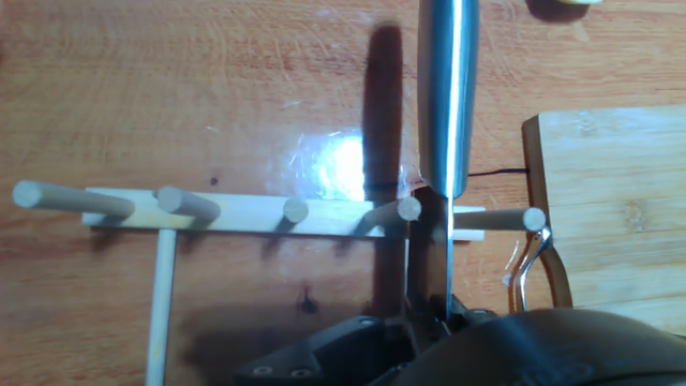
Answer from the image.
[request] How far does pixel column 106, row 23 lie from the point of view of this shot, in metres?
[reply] 0.274 metres
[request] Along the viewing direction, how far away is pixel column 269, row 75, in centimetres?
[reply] 28.2 centimetres
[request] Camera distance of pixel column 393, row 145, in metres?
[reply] 0.287 metres
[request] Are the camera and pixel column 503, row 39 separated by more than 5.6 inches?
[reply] Yes
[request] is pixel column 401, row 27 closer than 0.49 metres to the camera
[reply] Yes
